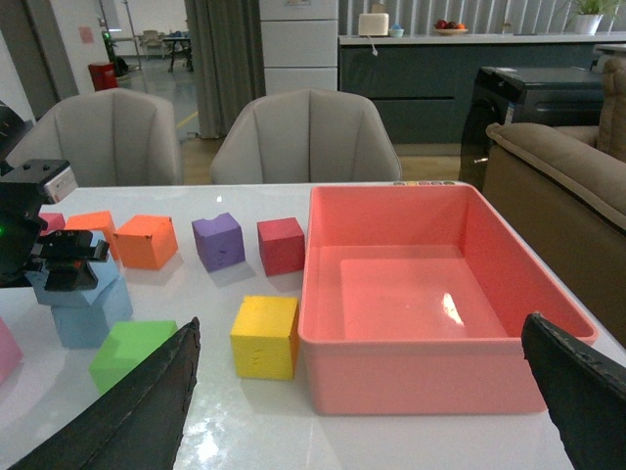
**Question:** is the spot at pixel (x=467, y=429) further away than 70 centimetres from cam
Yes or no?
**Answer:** No

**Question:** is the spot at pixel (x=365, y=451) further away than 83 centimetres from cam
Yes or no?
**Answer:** No

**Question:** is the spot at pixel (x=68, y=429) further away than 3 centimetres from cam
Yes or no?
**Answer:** Yes

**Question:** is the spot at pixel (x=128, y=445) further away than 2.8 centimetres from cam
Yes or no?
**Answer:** Yes

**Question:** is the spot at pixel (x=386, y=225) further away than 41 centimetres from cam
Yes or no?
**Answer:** Yes

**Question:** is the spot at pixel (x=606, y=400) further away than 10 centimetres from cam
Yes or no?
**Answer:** No

